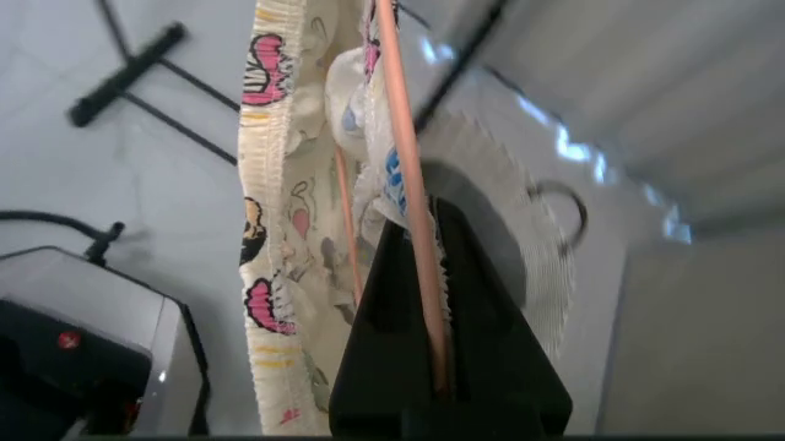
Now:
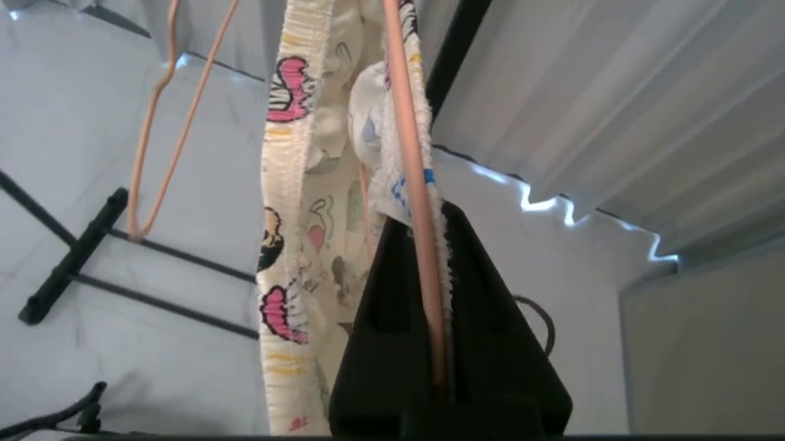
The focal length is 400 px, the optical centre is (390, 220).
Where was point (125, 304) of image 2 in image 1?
[167, 132]
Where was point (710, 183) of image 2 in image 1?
[748, 162]
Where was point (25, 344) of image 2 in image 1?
[67, 145]
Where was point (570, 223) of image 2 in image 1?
[600, 177]
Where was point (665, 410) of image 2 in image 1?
[643, 355]
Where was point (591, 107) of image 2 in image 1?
[660, 52]
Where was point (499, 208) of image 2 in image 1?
[535, 144]
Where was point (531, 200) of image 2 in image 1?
[568, 144]
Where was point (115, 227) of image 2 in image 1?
[166, 57]
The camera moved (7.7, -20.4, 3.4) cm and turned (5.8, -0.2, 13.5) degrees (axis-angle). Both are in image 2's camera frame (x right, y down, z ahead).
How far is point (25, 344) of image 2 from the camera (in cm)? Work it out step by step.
Match in image 1: (67, 145)
Lens distortion: too large to triangulate
Depth: about 93.5 cm
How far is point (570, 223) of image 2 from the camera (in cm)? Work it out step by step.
Match in image 1: (600, 177)
Lens distortion: small
Corrected for the turn = (600, 177) rotated by (-5.8, 0.2, -13.5) degrees = (588, 170)
Parallax in y = 170 - 223 = -53 px
Pixels from centre = 170 - 220 = -50 px
Depth = (focal length * move down - pixels from centre * move ahead) / parallax = (400 * (-20.4) - (-50) * 3.4) / (-53) = (-8160 - (-170)) / (-53) = -7990 / (-53) = 150.8 cm
